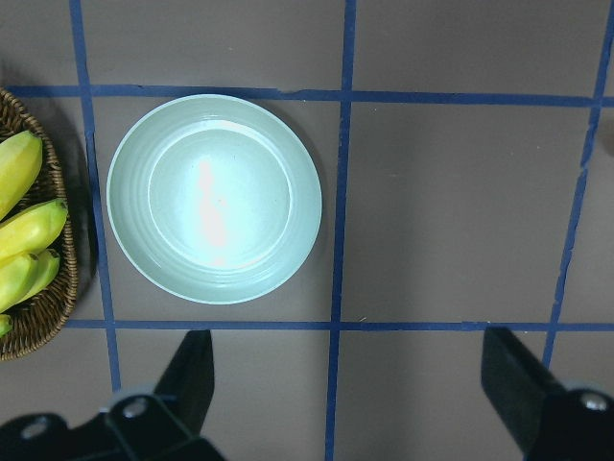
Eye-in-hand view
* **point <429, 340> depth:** 487 millimetres
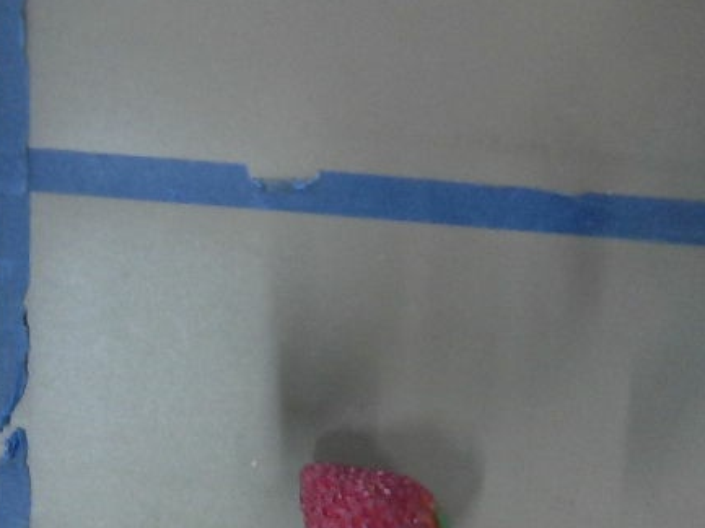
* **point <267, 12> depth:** 164 millimetres
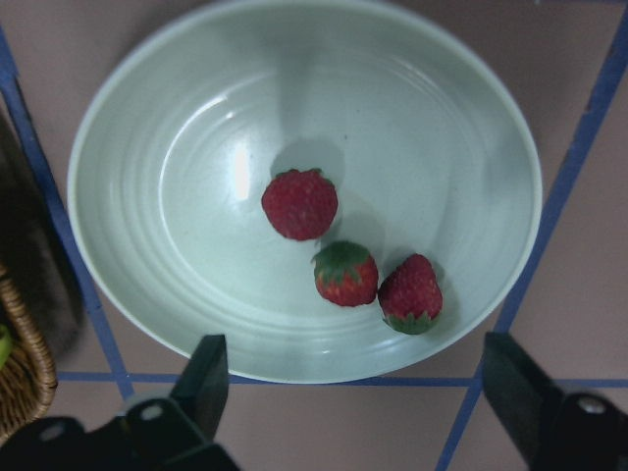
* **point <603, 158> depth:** 203 millimetres
